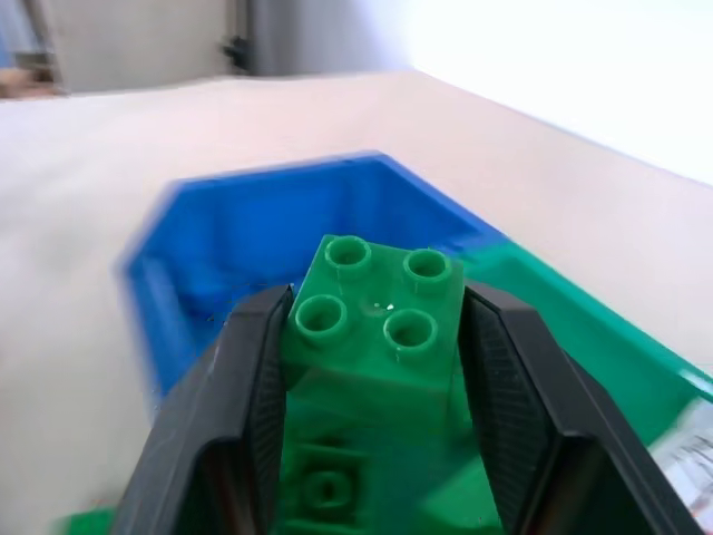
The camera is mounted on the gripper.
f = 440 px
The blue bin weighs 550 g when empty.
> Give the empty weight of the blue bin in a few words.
550 g
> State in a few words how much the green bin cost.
Can't tell from the photo
> Is the distance from the camera to the green block at (x=379, y=324) smaller than the distance from the camera to the spot at pixel (x=220, y=39)? (Y/N)
Y
> How far away does the spot at pixel (x=69, y=78) sit from the point where this was shot?
Looks like 0.849 meters.
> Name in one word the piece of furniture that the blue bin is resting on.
Table
> Tell me the distance from the camera to the spot at pixel (x=514, y=264).
About 0.220 meters from the camera.
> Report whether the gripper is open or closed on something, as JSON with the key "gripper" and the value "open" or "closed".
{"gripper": "closed"}
> What is the distance between the camera and the spot at pixel (x=287, y=369)?
Its depth is about 0.079 meters.
